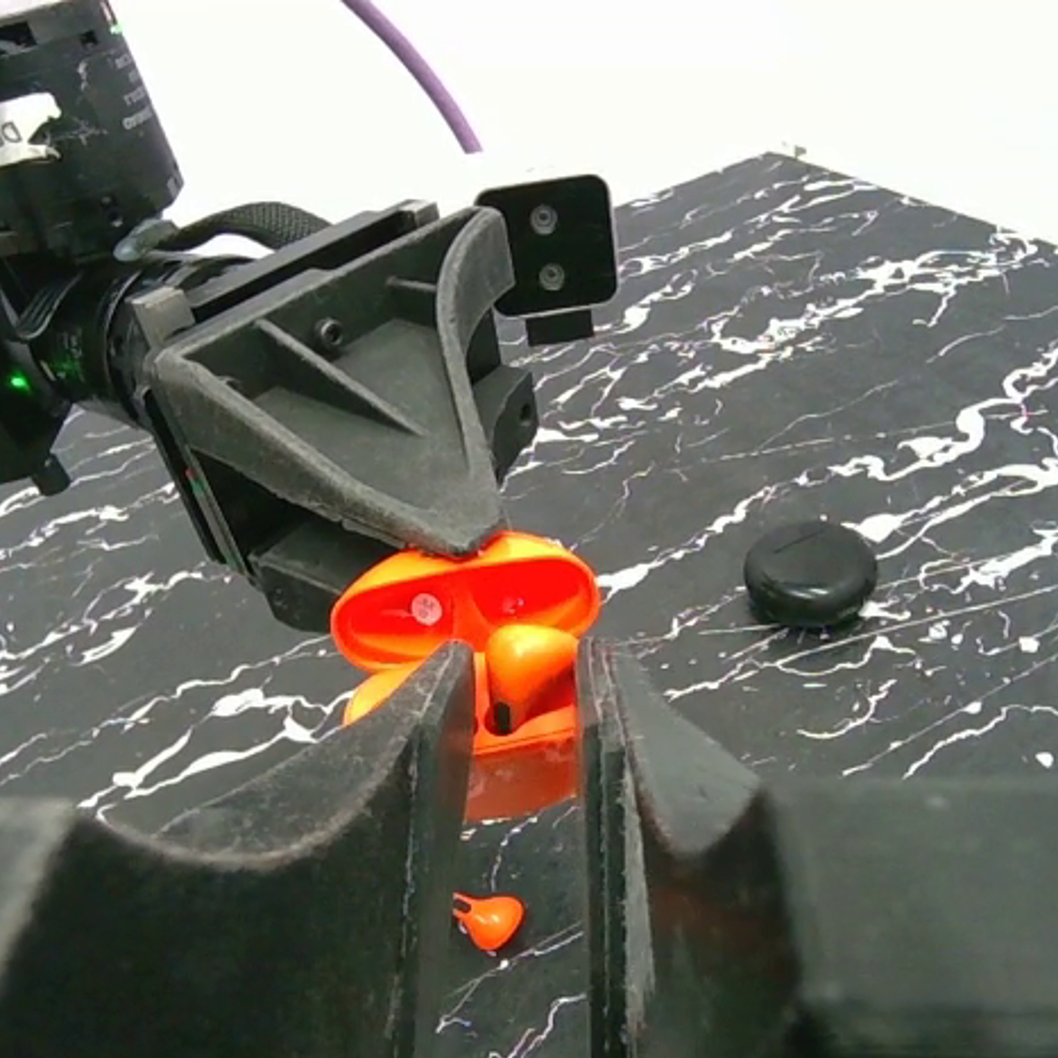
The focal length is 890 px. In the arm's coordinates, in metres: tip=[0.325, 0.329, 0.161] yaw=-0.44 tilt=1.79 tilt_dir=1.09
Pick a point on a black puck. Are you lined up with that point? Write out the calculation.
Black puck: pixel (809, 572)
Going straight down, the gripper lands at: (629, 1035)
Error right in the image ~ 0.081 m
Error up in the image ~ 0.145 m
Image right, in the arm's axes = (cos(yaw), sin(yaw)) = (cos(-0.44), sin(-0.44)) = (0.905, -0.426)
Image up, in the arm's axes = (-sin(yaw), cos(yaw)) = (0.426, 0.905)
Move = error right * image right + error up * image up = 0.081 * (0.905, -0.426) + 0.145 * (0.426, 0.905) = (0.135, 0.097) m
Goal = tip + move = (0.325, 0.329) + (0.135, 0.097) = (0.460, 0.426) m
Distance to move = sqrt(0.135**2 + 0.097**2) = 0.166 m
Lined up (within 0.02 m)? 0.166 >= 0.02, so no
